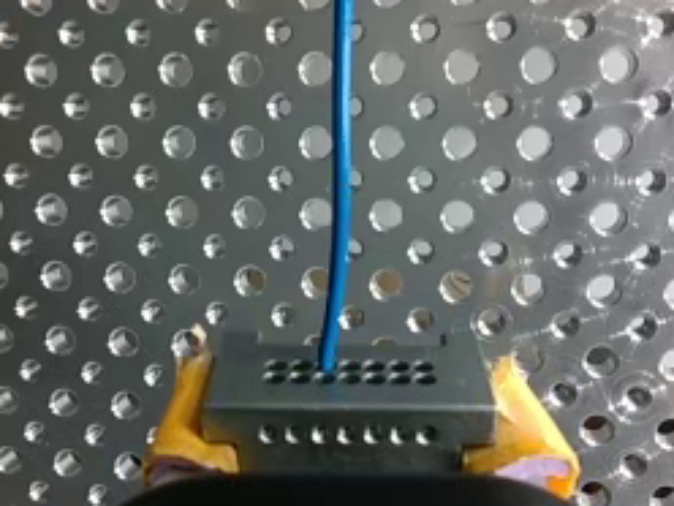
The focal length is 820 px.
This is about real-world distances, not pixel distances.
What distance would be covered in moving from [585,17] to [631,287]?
0.07 metres

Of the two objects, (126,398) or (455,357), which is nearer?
(455,357)

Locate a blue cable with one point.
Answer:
(343, 126)

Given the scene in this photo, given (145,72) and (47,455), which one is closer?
(145,72)

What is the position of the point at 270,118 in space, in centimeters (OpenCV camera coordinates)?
(-1.9, -3.8, 23.1)

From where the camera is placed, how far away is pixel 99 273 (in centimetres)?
24.6

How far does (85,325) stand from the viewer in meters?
0.25

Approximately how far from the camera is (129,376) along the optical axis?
251 mm

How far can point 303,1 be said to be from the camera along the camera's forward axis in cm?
22.5

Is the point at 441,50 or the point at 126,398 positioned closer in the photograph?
the point at 441,50

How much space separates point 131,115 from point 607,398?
15.8cm

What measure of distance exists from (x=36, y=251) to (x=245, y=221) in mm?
65

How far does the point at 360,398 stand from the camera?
117 millimetres

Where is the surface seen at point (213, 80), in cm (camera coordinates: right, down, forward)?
(-3.5, -4.9, 23.2)

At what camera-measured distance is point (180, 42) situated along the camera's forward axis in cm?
23.1

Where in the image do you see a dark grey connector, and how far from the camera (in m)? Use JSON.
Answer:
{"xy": [349, 393], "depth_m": 0.118}

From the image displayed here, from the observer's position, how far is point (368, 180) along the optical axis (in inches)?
9.08

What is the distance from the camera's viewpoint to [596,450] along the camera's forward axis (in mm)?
234

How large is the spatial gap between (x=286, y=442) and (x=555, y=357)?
133 mm
